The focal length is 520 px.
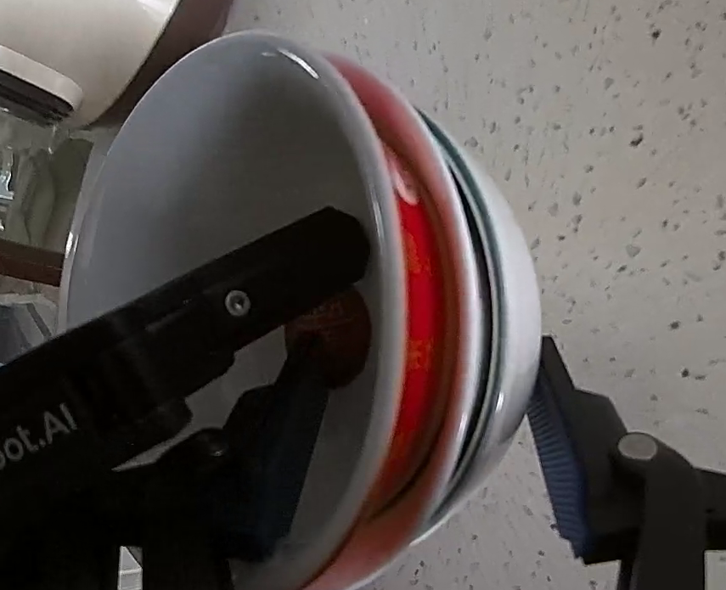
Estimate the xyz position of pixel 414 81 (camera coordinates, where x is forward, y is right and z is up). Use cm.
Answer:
(16.9, 1.7, 7.3)

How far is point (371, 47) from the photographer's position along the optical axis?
18.6 centimetres

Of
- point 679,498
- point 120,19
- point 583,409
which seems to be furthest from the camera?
point 120,19

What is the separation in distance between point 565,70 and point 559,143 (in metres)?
0.023

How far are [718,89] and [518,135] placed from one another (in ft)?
0.196

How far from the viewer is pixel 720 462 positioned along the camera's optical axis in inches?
3.75

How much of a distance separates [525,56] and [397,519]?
13.2 centimetres

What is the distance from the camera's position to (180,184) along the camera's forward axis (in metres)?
0.149

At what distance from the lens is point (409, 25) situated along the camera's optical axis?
174mm

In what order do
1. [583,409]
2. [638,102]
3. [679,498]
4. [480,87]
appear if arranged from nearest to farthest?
1. [679,498]
2. [583,409]
3. [638,102]
4. [480,87]

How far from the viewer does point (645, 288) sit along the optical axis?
11.3 centimetres

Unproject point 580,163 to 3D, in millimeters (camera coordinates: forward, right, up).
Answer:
(127, 58, 35)

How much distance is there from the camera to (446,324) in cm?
8.8

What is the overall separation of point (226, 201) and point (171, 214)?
0.020 meters

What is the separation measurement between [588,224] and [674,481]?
0.247ft

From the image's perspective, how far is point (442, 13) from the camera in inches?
6.48

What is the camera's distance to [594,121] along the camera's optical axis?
0.409ft

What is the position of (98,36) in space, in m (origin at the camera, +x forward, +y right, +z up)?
(0.221, -0.142, 0.128)

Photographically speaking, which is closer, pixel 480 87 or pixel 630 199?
pixel 630 199

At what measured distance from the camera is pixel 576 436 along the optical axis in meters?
0.084

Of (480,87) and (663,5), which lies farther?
(480,87)

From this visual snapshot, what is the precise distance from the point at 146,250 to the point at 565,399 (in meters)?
0.129

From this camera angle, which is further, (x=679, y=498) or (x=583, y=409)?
(x=583, y=409)
